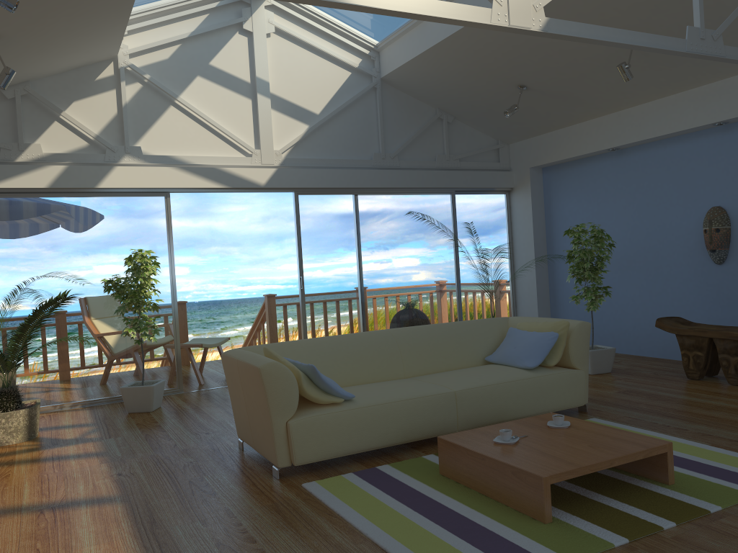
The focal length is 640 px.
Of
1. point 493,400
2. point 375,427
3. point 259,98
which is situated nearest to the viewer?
point 375,427

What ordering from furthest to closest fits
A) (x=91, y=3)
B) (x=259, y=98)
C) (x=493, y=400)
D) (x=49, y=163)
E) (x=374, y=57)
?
(x=374, y=57), (x=259, y=98), (x=49, y=163), (x=91, y=3), (x=493, y=400)

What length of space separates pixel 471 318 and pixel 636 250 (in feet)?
6.86

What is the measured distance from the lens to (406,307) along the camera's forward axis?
7409 millimetres

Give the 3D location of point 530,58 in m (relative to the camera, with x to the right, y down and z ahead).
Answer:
(1.53, -2.06, 6.04)

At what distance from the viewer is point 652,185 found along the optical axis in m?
6.48

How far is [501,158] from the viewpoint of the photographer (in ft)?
26.3

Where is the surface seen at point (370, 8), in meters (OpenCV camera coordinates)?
(0.00, -1.15, 2.73)

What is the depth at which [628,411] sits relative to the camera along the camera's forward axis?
4465mm

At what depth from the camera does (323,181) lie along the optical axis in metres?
6.88

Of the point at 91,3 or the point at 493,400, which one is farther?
the point at 91,3

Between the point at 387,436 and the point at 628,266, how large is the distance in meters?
4.23

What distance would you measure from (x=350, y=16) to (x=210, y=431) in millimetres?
4526

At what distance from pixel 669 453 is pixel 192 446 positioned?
9.52 ft

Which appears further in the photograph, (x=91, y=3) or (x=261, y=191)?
(x=261, y=191)

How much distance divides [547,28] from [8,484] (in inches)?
153

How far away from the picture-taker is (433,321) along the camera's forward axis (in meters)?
7.57

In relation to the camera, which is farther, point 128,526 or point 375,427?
point 375,427

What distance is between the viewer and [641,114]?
248 inches

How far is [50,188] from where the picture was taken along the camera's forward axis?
571 cm

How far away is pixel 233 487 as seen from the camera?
3.40 metres

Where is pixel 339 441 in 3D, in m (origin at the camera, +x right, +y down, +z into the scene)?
(-0.16, 0.92, 3.56)

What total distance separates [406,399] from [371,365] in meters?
0.65
